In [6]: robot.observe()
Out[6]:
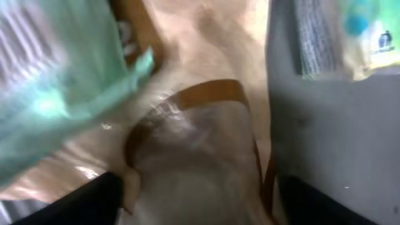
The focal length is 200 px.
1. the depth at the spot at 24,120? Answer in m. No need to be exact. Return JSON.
{"estimate_m": 0.10}
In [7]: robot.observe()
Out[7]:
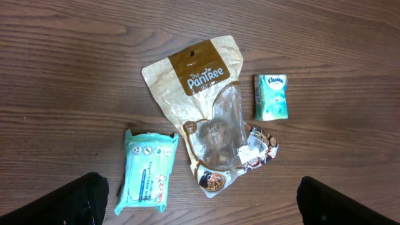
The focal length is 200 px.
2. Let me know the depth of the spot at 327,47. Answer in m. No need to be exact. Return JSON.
{"estimate_m": 0.38}
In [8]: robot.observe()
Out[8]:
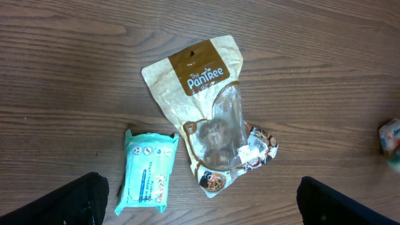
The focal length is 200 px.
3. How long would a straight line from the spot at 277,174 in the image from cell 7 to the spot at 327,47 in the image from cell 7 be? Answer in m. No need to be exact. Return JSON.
{"estimate_m": 0.26}
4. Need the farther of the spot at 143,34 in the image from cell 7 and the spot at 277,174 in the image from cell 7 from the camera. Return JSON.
{"estimate": "spot at 277,174 in the image from cell 7"}
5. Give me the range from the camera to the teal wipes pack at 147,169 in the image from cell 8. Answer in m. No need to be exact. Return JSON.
{"estimate_m": 0.29}
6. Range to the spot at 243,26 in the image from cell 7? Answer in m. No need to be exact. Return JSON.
{"estimate_m": 0.33}
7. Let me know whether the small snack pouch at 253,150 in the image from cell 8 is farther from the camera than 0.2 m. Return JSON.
{"estimate": true}
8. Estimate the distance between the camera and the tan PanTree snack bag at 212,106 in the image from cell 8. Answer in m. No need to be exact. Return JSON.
{"estimate_m": 0.30}
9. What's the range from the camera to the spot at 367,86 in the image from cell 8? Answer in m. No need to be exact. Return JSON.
{"estimate_m": 0.42}
